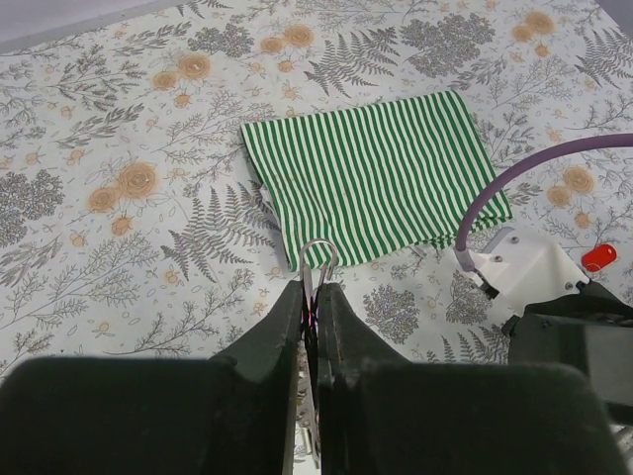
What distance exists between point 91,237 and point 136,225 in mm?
47

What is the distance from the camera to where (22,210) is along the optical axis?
16.00 inches

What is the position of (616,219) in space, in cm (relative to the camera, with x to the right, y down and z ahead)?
(36.6, -2.9, 46.7)

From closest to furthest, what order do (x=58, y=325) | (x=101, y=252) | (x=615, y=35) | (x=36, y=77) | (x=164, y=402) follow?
(x=164, y=402)
(x=58, y=325)
(x=101, y=252)
(x=36, y=77)
(x=615, y=35)

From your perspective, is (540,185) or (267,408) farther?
(540,185)

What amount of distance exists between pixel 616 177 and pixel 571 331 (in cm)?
41.3

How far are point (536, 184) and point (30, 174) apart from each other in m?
0.59

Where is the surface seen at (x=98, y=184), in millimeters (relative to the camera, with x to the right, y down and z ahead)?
(-245, -65, 423)

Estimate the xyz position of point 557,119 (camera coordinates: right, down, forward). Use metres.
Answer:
(0.321, -0.166, 0.512)

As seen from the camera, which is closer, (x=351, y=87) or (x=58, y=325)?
(x=58, y=325)

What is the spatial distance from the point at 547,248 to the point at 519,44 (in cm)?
41.5

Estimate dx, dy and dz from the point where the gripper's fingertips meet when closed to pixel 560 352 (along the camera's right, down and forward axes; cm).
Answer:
(12.4, 3.6, 4.1)

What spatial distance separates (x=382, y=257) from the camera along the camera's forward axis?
0.42 meters

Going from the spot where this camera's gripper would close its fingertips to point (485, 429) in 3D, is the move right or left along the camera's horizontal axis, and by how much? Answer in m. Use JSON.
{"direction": "right", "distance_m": 0.017}

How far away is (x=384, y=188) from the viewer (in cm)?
44.4

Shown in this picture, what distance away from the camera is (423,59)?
0.53 meters

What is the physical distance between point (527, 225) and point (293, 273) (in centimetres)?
28.4

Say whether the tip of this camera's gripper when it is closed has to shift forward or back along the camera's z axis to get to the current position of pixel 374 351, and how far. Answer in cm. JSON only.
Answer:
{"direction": "back", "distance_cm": 6.9}

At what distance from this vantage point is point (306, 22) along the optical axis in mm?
530

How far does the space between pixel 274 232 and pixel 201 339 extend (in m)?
0.14

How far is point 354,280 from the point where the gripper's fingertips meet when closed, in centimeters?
26.7

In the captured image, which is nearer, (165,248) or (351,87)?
(165,248)

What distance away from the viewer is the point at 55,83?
18.21 inches

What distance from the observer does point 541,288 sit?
294 mm

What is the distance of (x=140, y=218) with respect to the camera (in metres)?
0.41

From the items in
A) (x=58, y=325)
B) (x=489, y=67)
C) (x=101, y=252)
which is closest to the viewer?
(x=58, y=325)

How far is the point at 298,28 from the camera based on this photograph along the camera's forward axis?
0.53 meters
